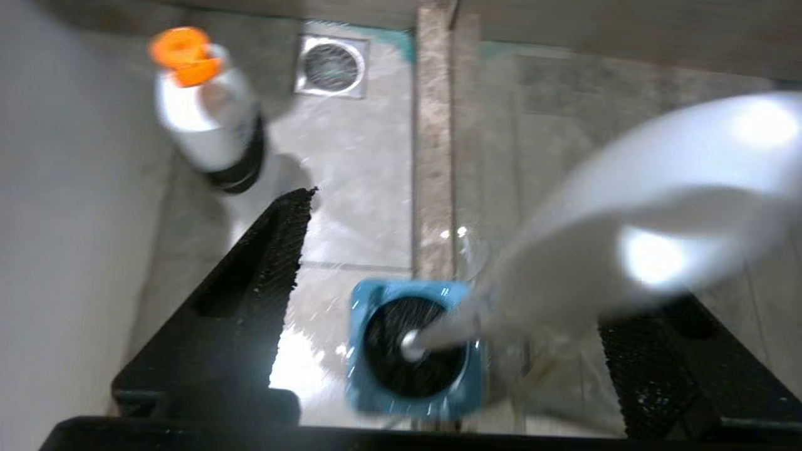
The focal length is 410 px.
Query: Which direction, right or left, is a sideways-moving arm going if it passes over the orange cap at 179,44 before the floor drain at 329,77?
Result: Right
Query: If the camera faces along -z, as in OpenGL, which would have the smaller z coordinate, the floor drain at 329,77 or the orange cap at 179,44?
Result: The floor drain
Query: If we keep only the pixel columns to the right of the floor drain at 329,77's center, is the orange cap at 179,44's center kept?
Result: No
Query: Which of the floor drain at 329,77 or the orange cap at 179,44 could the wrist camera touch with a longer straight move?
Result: The floor drain
